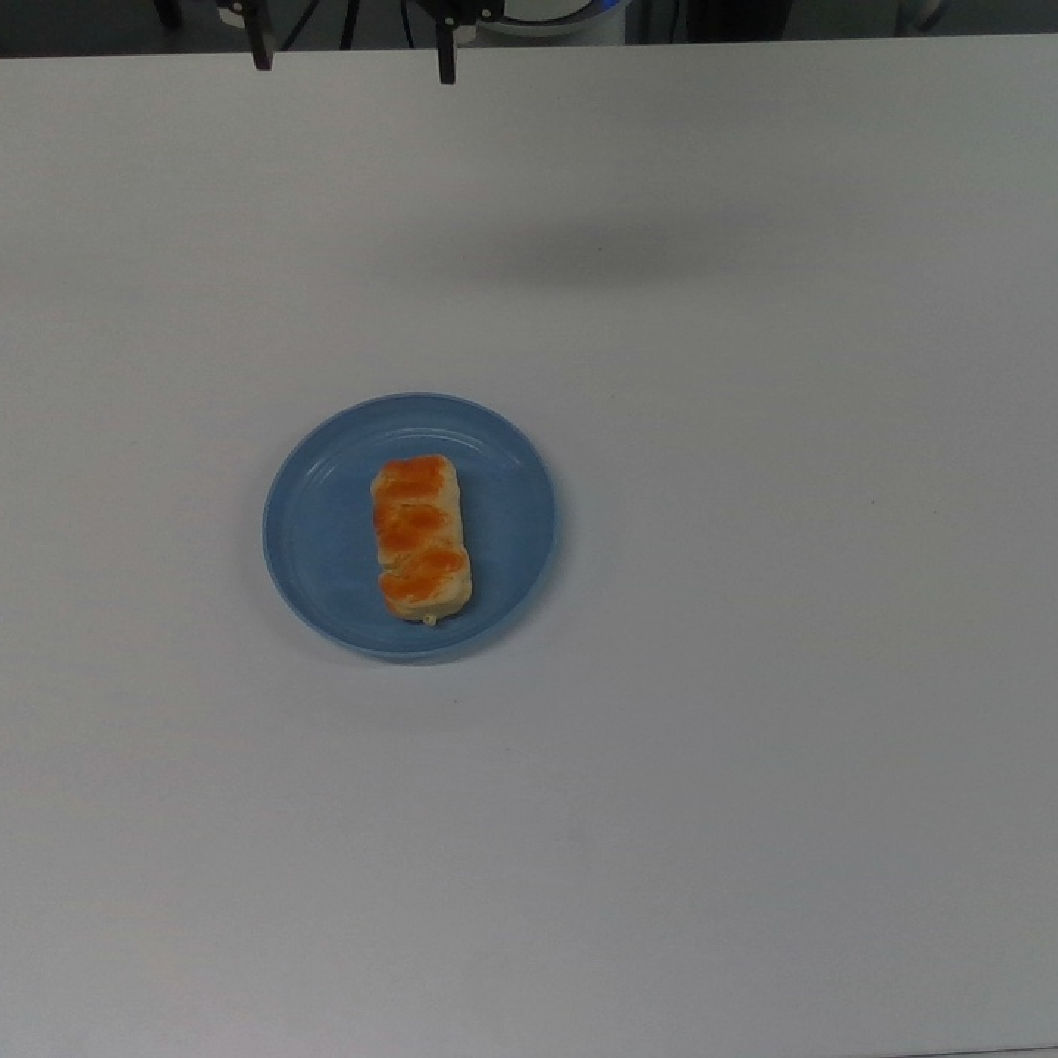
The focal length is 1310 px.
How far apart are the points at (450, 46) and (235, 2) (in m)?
0.102
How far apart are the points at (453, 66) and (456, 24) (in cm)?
3.3
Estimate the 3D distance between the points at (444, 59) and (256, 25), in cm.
9.1
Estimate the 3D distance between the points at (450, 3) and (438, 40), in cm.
2.3
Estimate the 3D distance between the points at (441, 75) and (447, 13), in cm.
4.1
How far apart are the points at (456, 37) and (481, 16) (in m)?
0.026
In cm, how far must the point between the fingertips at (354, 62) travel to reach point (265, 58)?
4.4
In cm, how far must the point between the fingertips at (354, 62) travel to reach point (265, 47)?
4.4
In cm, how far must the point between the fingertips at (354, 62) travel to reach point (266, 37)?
4.5
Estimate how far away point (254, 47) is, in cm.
64.8
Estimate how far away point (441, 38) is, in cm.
64.0
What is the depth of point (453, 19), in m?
0.628
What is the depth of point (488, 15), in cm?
62.4
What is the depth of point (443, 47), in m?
0.645
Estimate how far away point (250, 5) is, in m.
0.631
